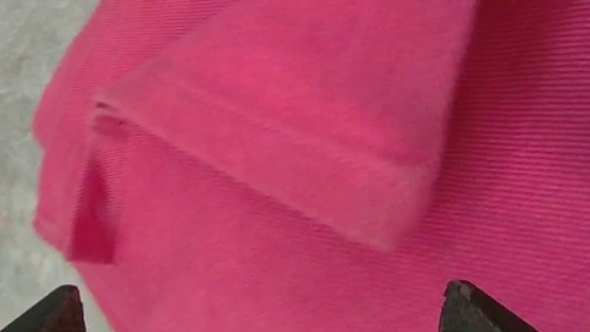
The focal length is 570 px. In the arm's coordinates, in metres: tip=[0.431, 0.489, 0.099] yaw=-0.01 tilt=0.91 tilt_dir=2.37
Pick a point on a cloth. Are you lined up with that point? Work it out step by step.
Cloth: at (323, 126)
Going straight down, the gripper lands at: (424, 272)
Offset right in the picture ≈ -0.014 m
Offset up in the picture ≈ 0.036 m
Picture right, in the arm's axes = (cos(yaw), sin(yaw)) = (cos(-0.01), sin(-0.01)) = (1.000, -0.010)
Picture up, in the arm's axes = (-sin(yaw), cos(yaw)) = (0.010, 1.000)
Move = offset right * picture right + offset up * picture up = -0.014 * (1.000, -0.010) + 0.036 * (0.010, 1.000) = (-0.014, 0.036) m
Target = tip + move = (0.431, 0.489) + (-0.014, 0.036) = (0.417, 0.525) m
Length of the move = sqrt((-0.014)^2 + 0.036^2) = 0.039 m
Lined up (within 0.02 m)? 0.039 >= 0.02, so no
